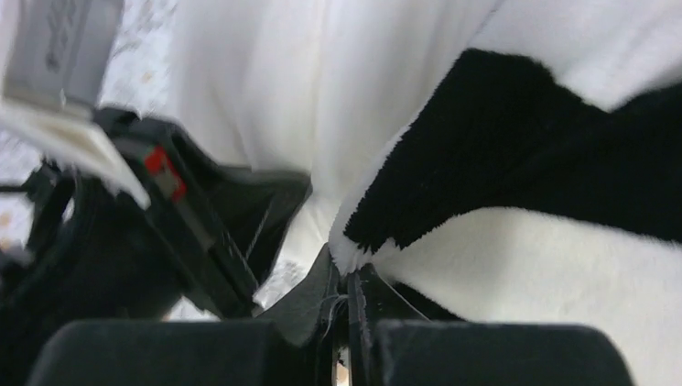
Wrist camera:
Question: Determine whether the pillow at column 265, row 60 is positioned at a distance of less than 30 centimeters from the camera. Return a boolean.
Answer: true

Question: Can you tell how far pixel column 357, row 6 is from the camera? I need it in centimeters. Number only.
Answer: 20.7

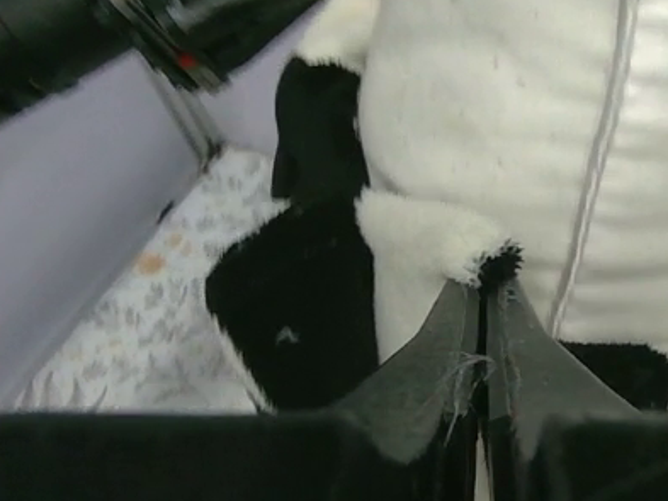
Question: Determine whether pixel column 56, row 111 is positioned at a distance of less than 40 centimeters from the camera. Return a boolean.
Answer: false

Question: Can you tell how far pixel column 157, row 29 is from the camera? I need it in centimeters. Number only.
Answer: 28.4

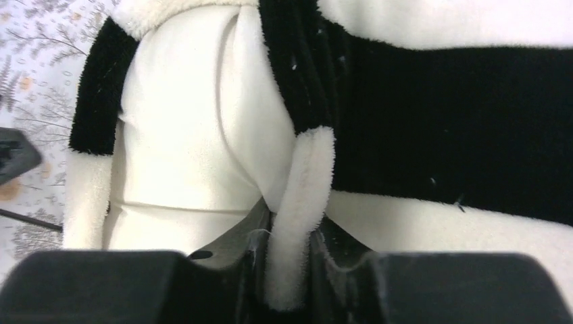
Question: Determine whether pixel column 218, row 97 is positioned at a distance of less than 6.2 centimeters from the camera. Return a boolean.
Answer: false

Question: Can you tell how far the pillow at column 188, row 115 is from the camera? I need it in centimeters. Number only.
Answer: 12.7

